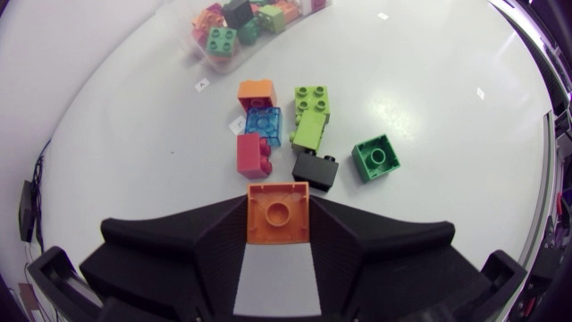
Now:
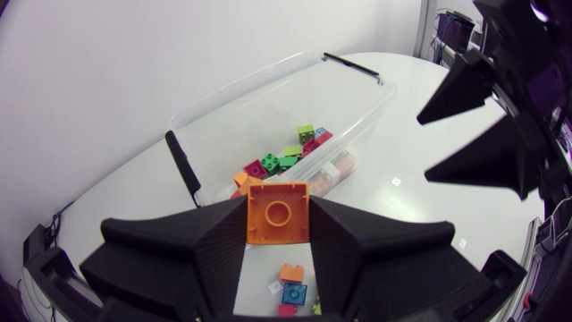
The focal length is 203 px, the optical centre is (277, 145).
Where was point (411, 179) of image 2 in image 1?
[401, 17]
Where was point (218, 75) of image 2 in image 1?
out of view
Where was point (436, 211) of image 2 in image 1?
[439, 49]
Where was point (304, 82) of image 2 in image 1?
out of view
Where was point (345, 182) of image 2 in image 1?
[318, 15]
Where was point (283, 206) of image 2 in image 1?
moved
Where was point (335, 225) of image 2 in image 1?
on the gripper
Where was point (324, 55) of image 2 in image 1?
out of view
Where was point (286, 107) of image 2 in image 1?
out of view
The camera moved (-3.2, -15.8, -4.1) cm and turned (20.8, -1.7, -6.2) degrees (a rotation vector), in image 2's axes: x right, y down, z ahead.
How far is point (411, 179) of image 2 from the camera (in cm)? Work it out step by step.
Match in image 1: (401, 17)
Lens distortion: too large to triangulate
Depth ≈ 33.0 cm
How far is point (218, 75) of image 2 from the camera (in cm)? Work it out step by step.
Match in image 1: out of view, so can't triangulate
Depth ≈ 51.4 cm
